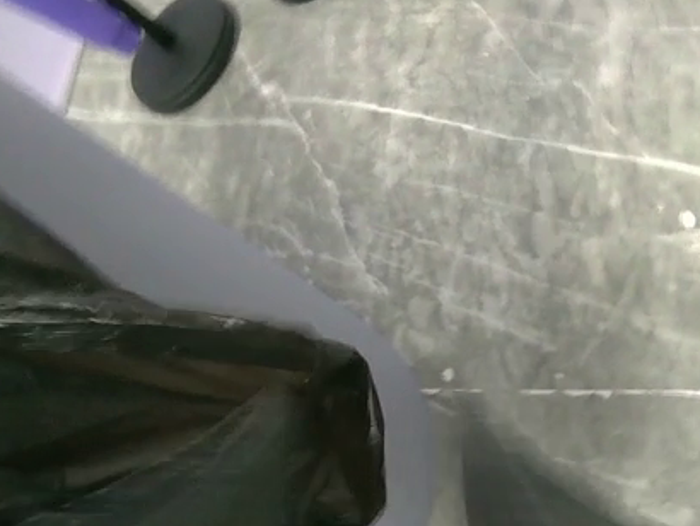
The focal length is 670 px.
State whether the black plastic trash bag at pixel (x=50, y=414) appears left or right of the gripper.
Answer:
Left.
